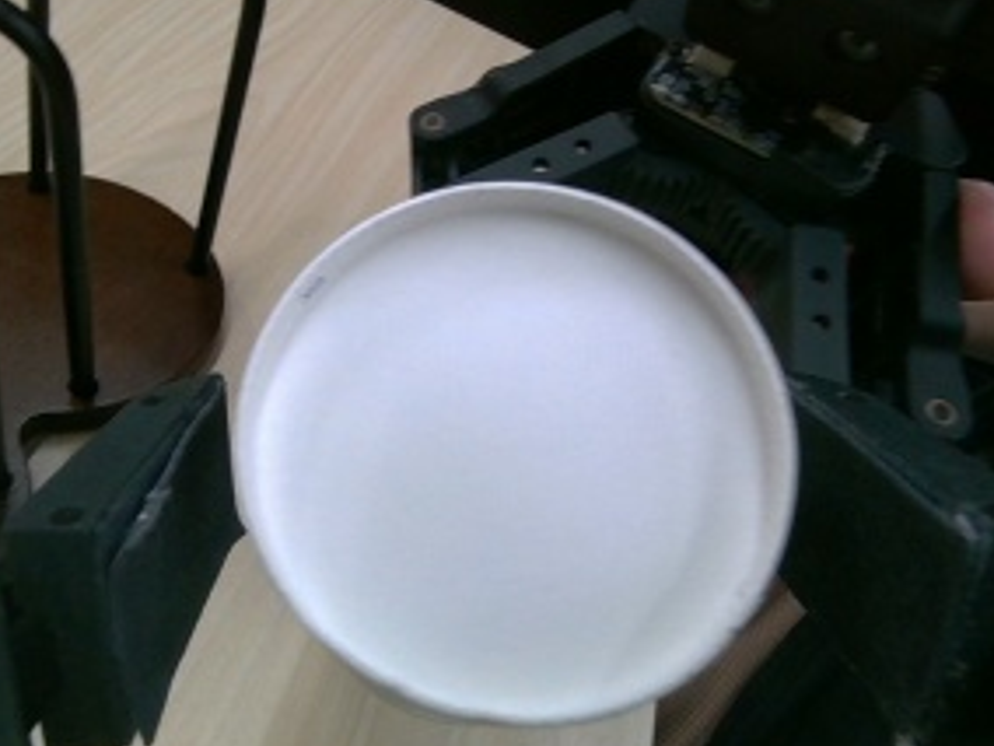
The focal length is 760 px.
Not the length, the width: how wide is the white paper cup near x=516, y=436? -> Somewhere near 5.4 centimetres.
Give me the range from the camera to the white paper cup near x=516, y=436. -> It's about 7.6 centimetres away.
